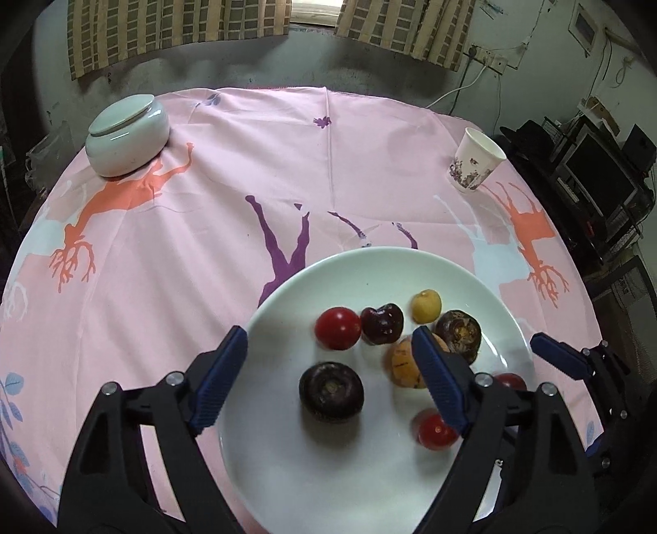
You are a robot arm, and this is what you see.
Compared with the white plate near 287,472, is the paper cup further right or left in the photo?
Answer: right
Compared to the paper cup, does the dark round fruit near 330,390 lie to the left or the right in this wrist-camera image?
Answer: left
Is the 13 mm finger gap wide enough to fit the red tomato near 337,327? Answer yes or no.
Answer: no
Measured against the paper cup, does the red tomato near 337,327 sit left or right in the frame?
Answer: left
